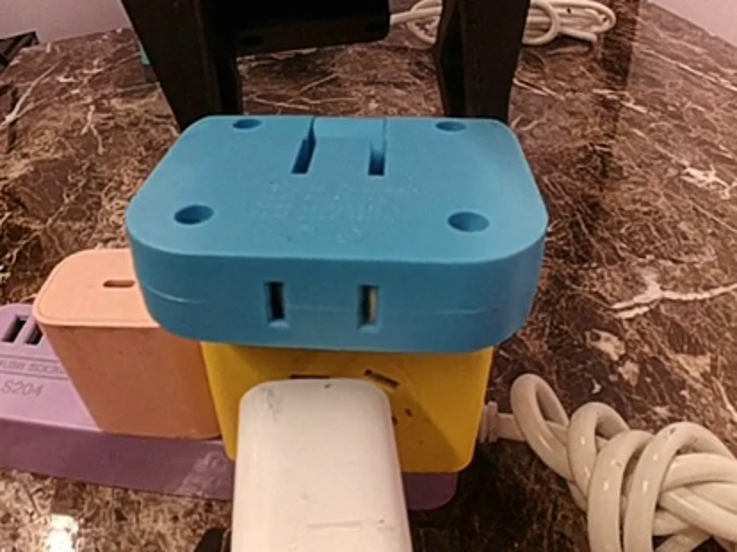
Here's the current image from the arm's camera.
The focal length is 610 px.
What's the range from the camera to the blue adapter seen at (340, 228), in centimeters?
8.5 centimeters
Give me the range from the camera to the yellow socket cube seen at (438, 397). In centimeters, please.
11.2 centimeters
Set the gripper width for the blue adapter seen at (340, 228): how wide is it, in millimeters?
59 millimeters
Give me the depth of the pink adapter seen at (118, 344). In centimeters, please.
13.0 centimeters
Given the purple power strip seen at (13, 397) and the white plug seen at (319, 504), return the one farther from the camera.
The purple power strip
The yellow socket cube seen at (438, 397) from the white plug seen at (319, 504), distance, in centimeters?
3.9 centimeters
